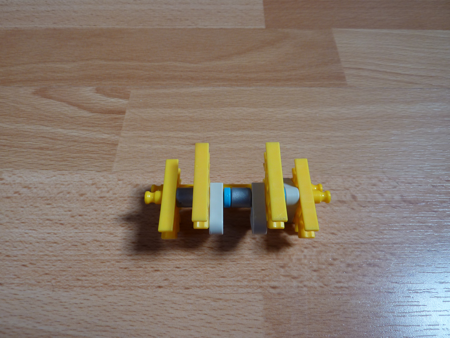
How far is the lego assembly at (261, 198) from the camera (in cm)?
15.0
